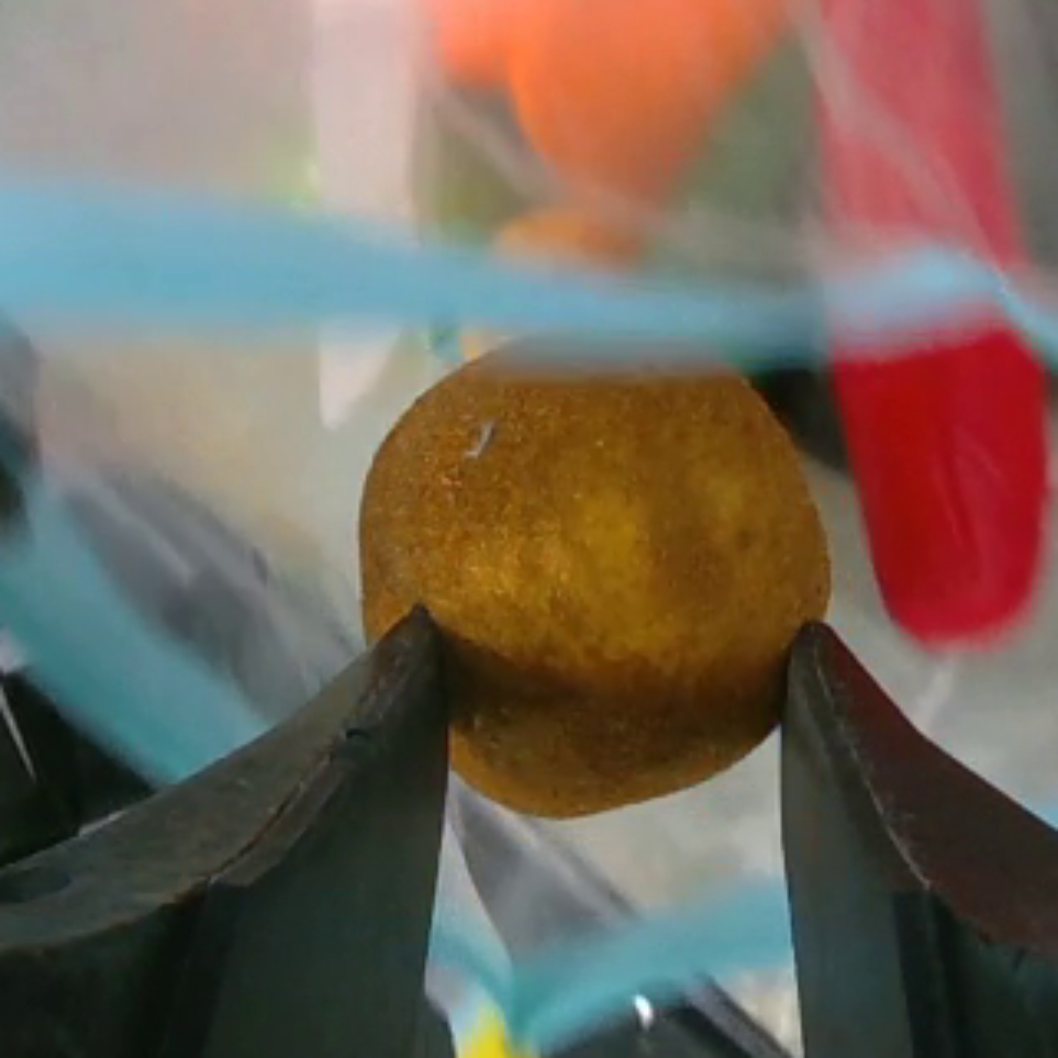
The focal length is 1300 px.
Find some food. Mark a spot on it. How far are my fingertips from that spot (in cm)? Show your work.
Where the fingertips would meet: pixel (615, 648), depth ≈ 14.9 cm
Food: pixel (611, 542), depth ≈ 13.3 cm
Forward = object depth − fingertip depth = 13.3 − 14.9 = -1.6 cm
Right of the fingertips ≈ 0.0 cm
Down from the fingertips ≈ -1.3 cm
Distance = √(forward² + right² + down²) = √((-1.6)² + 0.0² + (-1.3)²) = 2.1 cm
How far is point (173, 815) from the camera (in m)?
0.089
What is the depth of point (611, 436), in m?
0.137
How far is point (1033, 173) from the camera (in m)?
0.260
